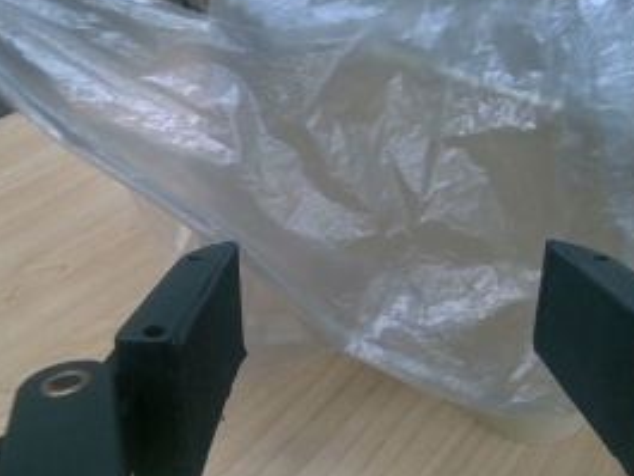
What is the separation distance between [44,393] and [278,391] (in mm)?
164

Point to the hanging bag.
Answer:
[403,142]

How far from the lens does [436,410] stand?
210 mm

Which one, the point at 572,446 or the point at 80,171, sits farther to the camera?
the point at 80,171

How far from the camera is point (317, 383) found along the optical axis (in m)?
0.222

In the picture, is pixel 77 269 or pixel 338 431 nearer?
pixel 338 431

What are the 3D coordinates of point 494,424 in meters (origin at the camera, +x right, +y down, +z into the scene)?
(0.070, 0.074, 0.201)

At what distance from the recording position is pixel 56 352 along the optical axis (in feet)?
0.801

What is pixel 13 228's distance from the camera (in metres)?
0.311

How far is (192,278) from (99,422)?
3.2cm

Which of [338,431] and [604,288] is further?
[338,431]

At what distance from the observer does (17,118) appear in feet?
1.322

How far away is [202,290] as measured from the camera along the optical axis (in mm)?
85

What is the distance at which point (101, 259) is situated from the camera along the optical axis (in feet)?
0.938

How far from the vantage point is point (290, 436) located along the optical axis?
206 millimetres

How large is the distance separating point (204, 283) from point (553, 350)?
67mm

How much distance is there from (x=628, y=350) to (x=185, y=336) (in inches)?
2.55

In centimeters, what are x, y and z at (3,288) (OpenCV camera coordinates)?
(-16.4, 2.7, 27.7)
